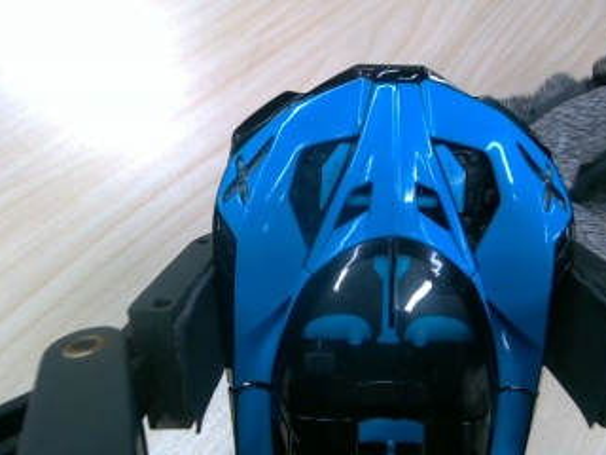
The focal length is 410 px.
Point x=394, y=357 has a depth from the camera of 6.7 centimeters.
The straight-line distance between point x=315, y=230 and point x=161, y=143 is 17.7 centimeters.
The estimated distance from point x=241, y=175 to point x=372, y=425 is 4.8 centimeters.
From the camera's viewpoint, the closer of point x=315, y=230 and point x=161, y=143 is point x=315, y=230.
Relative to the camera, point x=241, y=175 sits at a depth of 7.2 centimeters.
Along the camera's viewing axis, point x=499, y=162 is 6.6 centimeters out.
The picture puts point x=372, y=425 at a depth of 6.9 centimeters.
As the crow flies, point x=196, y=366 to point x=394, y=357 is 3.4 centimeters.
